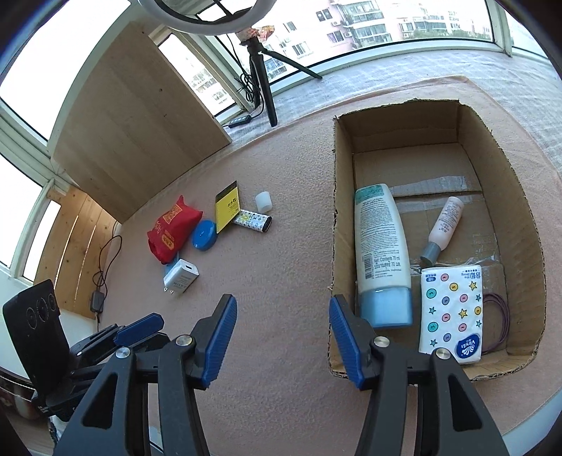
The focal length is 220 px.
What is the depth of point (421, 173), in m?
0.201
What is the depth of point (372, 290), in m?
0.155
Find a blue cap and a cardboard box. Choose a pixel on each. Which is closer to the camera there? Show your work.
Blue cap: pixel (203, 236), depth ≈ 32.3 cm
Cardboard box: pixel (432, 151), depth ≈ 20.1 cm
Compare the depths: 20.1 < 32.3
Answer: cardboard box
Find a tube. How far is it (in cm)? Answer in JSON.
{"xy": [381, 249], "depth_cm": 16.5}
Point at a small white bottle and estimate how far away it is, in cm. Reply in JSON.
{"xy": [448, 220], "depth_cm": 15.4}
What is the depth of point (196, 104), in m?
0.361
